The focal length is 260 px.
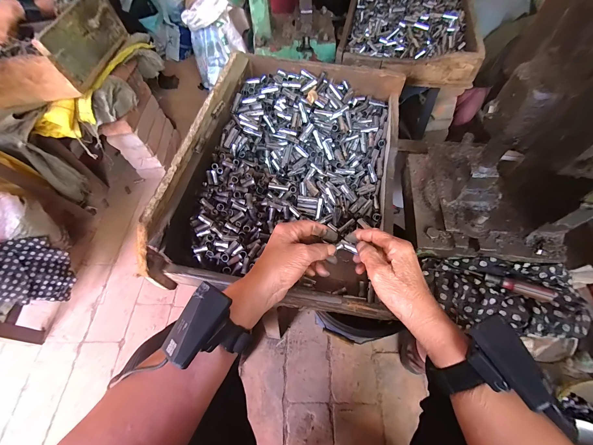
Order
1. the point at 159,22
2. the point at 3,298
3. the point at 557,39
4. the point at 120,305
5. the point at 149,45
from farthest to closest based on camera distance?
the point at 159,22, the point at 149,45, the point at 120,305, the point at 3,298, the point at 557,39

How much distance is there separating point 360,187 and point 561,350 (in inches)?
22.11

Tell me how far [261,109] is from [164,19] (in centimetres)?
139.7

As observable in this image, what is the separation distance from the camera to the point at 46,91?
660 mm

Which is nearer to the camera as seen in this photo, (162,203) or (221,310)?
(221,310)

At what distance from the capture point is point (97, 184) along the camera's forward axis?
1002mm

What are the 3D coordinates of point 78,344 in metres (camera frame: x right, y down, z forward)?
(-0.634, 0.355, 0.758)

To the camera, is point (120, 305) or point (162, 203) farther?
point (120, 305)

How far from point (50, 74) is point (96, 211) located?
0.523 metres

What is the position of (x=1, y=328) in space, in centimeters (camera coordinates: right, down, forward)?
(-75.5, 27.1, 66.7)

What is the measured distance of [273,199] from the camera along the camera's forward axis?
0.467 metres

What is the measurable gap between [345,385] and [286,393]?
0.507ft

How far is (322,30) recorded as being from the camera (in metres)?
0.708

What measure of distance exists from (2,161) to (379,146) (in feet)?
3.343

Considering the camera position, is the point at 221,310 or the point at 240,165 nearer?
the point at 221,310

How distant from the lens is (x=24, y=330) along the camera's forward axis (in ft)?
2.361

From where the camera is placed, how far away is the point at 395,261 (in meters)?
0.300

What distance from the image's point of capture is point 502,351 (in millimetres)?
228

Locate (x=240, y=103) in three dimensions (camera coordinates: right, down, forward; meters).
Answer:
(-0.110, -0.236, 0.515)

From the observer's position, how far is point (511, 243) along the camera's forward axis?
41.2 cm

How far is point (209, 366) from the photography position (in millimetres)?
255

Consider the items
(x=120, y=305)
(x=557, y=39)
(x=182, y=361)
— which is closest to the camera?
(x=182, y=361)

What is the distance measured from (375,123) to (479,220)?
0.916 ft
